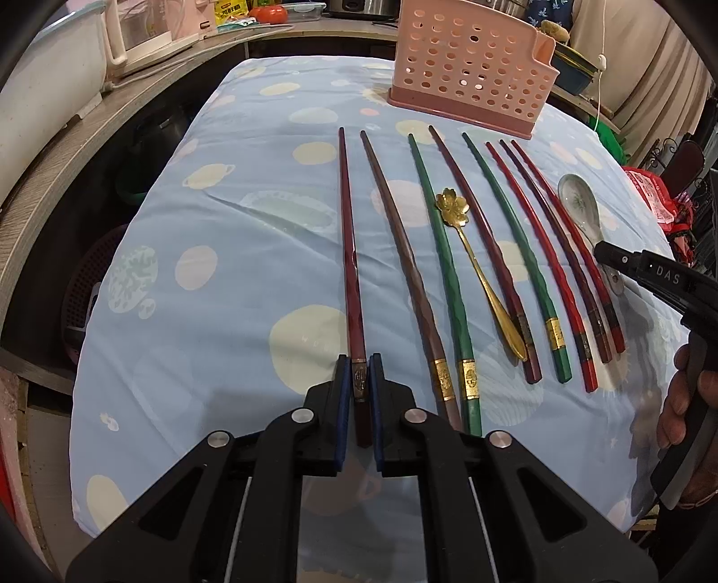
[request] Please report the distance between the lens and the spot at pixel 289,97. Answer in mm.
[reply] about 258 millimetres
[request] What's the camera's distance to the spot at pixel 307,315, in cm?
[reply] about 13.6 centimetres
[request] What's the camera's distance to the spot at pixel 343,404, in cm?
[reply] about 8.5 centimetres
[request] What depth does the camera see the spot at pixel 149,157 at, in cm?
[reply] about 37.5 centimetres
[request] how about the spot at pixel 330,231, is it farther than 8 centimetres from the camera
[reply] yep
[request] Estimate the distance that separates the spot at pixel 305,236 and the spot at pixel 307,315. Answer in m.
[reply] about 0.051 metres
